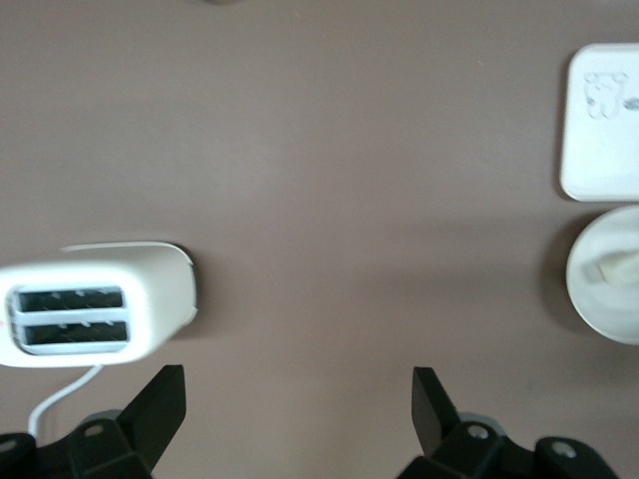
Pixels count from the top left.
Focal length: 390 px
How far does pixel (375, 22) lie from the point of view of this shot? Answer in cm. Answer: Depth: 55.4 centimeters.
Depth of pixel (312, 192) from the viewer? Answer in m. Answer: 0.587 meters.
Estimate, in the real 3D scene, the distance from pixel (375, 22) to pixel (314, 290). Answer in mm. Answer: It's about 407 millimeters.
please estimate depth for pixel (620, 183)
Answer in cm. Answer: It's 58.2 centimeters away.
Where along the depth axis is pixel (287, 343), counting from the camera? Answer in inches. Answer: Pixel (287, 343) sits about 24.4 inches away.
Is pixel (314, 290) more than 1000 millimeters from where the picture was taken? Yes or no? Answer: No
